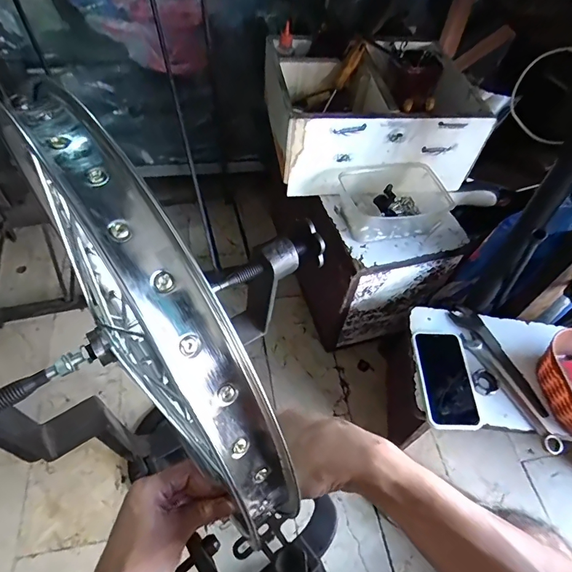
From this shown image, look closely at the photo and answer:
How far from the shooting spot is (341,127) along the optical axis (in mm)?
643

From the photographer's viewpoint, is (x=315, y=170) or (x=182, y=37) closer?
(x=315, y=170)

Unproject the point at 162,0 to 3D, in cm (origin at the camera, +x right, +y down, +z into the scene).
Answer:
(-29.7, -68.3, 97.1)

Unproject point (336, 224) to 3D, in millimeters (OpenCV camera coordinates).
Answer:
(89, -110, 719)

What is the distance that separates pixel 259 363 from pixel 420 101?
2.059ft

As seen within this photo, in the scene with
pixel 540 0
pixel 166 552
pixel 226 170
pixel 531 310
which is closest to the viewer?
pixel 166 552

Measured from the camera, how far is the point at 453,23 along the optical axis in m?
0.843

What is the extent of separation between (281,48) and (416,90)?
27.9 cm

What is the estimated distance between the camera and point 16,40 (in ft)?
2.880

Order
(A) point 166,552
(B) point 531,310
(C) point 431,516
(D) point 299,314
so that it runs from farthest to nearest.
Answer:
(D) point 299,314
(B) point 531,310
(A) point 166,552
(C) point 431,516

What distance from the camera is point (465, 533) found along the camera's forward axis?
0.270 meters

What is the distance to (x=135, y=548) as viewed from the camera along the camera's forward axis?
1.012 ft

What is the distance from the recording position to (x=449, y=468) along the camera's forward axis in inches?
30.54

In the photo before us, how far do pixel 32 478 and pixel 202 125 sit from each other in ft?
2.730

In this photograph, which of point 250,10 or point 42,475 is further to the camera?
point 250,10

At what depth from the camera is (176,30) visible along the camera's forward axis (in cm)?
99.1

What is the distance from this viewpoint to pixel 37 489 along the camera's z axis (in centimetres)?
71.1

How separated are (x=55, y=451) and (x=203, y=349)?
0.326 meters

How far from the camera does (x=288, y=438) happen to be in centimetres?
30.7

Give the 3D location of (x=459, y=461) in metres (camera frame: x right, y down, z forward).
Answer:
(0.333, 0.338, 0.781)

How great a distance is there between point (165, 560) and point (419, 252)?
0.567m

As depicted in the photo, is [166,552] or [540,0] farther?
[540,0]

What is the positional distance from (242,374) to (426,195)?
617mm
